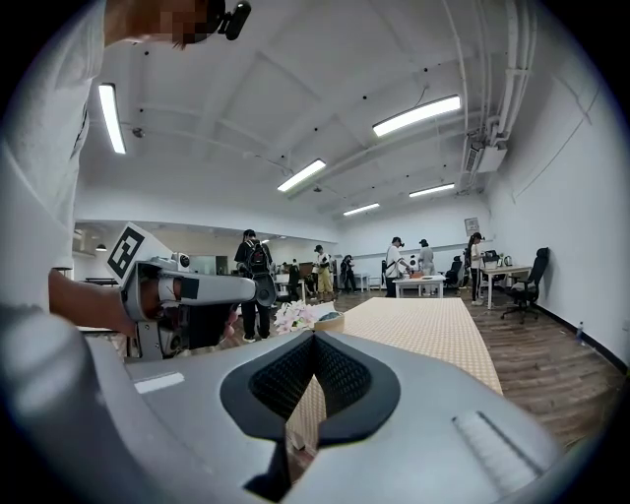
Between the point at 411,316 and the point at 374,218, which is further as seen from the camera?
the point at 374,218

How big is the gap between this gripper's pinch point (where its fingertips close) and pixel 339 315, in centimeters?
72.7

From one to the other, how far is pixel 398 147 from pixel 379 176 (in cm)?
121.2

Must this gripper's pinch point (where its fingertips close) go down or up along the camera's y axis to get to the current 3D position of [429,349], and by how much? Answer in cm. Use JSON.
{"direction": "down", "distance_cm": 29.8}

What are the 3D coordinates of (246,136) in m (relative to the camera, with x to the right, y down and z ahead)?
(-1.356, -2.314, 2.313)

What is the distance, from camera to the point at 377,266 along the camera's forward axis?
5322 mm

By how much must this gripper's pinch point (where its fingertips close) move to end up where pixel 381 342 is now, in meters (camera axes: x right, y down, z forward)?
(0.284, 0.318, 0.433)

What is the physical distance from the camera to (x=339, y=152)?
2.874m

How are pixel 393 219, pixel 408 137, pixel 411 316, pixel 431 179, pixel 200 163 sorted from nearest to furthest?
1. pixel 411 316
2. pixel 408 137
3. pixel 200 163
4. pixel 431 179
5. pixel 393 219

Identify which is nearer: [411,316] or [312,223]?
[411,316]

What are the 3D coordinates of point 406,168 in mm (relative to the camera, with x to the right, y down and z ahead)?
(2324, -2184, 3156)

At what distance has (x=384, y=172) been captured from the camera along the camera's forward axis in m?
3.411

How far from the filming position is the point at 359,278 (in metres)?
5.705

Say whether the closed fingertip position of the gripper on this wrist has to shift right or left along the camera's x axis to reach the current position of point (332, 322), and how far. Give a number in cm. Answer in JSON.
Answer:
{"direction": "right", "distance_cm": 8.5}

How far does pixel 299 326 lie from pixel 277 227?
3915mm

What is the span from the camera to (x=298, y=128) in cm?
228.1

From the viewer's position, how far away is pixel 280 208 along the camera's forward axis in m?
4.255

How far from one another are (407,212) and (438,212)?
3.425 feet

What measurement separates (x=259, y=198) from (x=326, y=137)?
7.610 ft

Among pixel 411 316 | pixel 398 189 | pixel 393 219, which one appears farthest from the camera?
pixel 393 219

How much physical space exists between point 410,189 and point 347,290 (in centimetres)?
419.1

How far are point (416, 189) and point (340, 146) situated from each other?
2913mm

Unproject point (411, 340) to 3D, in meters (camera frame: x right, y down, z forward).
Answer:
(0.402, 0.361, 0.503)

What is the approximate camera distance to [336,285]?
232.15 inches

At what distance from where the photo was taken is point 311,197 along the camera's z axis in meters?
4.712

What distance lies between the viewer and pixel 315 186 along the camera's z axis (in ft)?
12.819

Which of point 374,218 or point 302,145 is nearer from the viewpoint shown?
point 302,145
